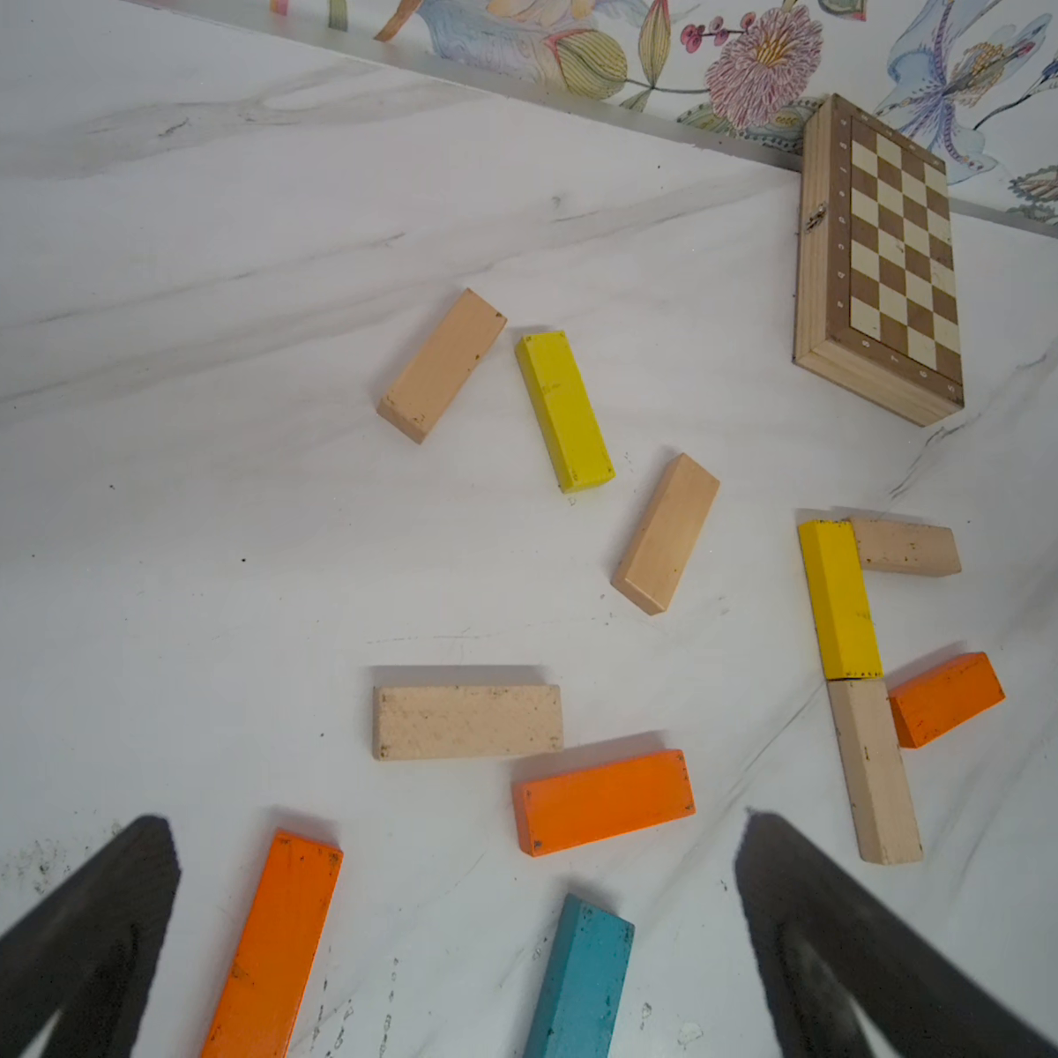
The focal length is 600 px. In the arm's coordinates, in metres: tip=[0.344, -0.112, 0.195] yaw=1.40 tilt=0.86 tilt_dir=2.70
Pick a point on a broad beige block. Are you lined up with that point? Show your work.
Broad beige block: at (429, 721)
Where the gripper would land if lowered straight down: (338, 784)
Offset right in the image ≈ 0.036 m
Offset up in the image ≈ 0.025 m
Image right, in the arm's axes = (cos(yaw), sin(yaw)) = (cos(1.40), sin(1.40)) = (0.170, 0.985)
Image up, in the arm's axes = (-sin(yaw), cos(yaw)) = (-0.985, 0.170)
Move = offset right × image right + offset up × image up = 0.036 × (0.170, 0.985) + 0.025 × (-0.985, 0.170) = (-0.019, 0.040) m
New position = tip + move = (0.344, -0.112) + (-0.019, 0.040) = (0.325, -0.072) m
Length of the move = √((-0.019)² + 0.040²) = 0.044 m
Lined up (within 0.02 m)? 0.044 ≥ 0.02, so no
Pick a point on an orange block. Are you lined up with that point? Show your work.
Orange block: at (259, 1004)
Where the gripper would land if lowered straight down: (338, 784)
Offset right in the image ≈ -0.026 m
Offset up in the image ≈ -0.068 m
Image right, in the arm's axes = (cos(yaw), sin(yaw)) = (cos(1.40), sin(1.40)) = (0.170, 0.985)
Image up, in the arm's axes = (-sin(yaw), cos(yaw)) = (-0.985, 0.170)
Move = offset right × image right + offset up × image up = -0.026 × (0.170, 0.985) + (-0.068) × (-0.985, 0.170) = (0.063, -0.037) m
New position = tip + move = (0.344, -0.112) + (0.063, -0.037) = (0.407, -0.149) m
Length of the move = √(0.063² + (-0.037)²) = 0.073 m
Lined up (within 0.02 m)? 0.073 ≥ 0.02, so no
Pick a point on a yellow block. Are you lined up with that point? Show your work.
Yellow block: at (583, 465)
Where the gripper would land if lowered straight down: (338, 784)
Offset right in the image ≈ 0.121 m
Offset up in the image ≈ 0.151 m
Image right, in the arm's axes = (cos(yaw), sin(yaw)) = (cos(1.40), sin(1.40)) = (0.170, 0.985)
Image up, in the arm's axes = (-sin(yaw), cos(yaw)) = (-0.985, 0.170)
Move = offset right × image right + offset up × image up = 0.121 × (0.170, 0.985) + 0.151 × (-0.985, 0.170) = (-0.128, 0.145) m
New position = tip + move = (0.344, -0.112) + (-0.128, 0.145) = (0.216, 0.033) m
Length of the move = √((-0.128)² + 0.145²) = 0.193 m
Lined up (within 0.02 m)? 0.193 ≥ 0.02, so no
